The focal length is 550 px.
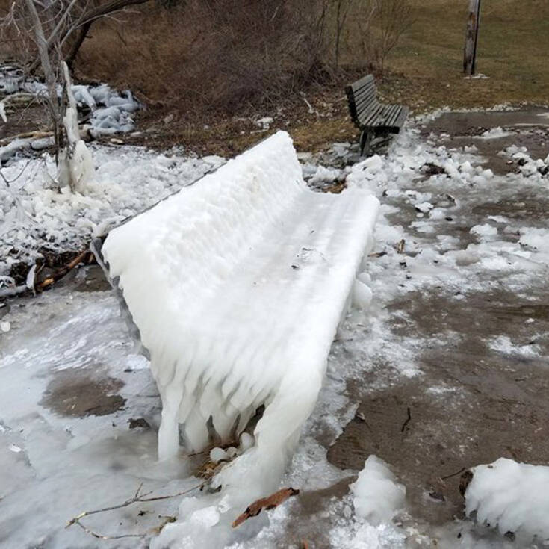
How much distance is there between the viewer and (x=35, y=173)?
723cm

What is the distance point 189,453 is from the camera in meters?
2.62

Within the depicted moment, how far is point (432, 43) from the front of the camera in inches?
729

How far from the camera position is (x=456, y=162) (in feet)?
22.7

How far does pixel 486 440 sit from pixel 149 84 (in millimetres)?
12404

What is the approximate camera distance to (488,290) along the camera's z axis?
4082 millimetres

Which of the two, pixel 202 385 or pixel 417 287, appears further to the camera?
pixel 417 287

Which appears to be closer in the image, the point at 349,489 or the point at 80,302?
the point at 349,489

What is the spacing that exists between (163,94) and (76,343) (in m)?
10.1

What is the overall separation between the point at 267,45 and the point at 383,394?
10725mm

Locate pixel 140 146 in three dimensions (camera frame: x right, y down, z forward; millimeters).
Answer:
(-2303, -2188, 9406)

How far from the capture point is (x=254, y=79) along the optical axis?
445 inches

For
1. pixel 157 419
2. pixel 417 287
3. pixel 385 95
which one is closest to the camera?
pixel 157 419

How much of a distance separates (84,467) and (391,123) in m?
6.07

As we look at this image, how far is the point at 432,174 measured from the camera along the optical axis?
673 cm

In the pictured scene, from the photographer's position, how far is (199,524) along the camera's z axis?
2.14 m

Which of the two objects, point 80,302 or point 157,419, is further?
point 80,302

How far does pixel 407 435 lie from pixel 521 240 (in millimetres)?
2761

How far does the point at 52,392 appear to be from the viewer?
3352 millimetres

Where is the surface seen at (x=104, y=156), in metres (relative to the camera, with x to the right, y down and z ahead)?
(-2.70, -1.88, 8.75)

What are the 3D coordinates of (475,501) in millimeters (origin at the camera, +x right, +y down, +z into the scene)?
(808, 914, 2209)

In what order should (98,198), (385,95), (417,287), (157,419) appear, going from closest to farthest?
(157,419) → (417,287) → (98,198) → (385,95)

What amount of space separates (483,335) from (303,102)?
845 centimetres
